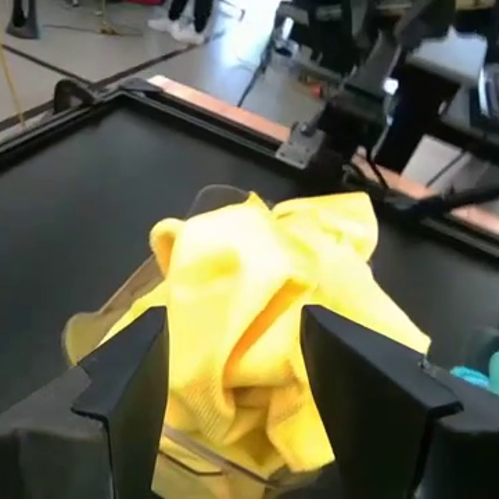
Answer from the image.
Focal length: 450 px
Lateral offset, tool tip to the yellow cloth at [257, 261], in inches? right 1.1
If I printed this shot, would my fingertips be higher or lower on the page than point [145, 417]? higher
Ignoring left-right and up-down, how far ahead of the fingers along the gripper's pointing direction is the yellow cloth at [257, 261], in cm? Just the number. 14.7
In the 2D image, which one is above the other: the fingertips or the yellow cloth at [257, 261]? the yellow cloth at [257, 261]
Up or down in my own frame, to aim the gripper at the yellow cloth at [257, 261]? down
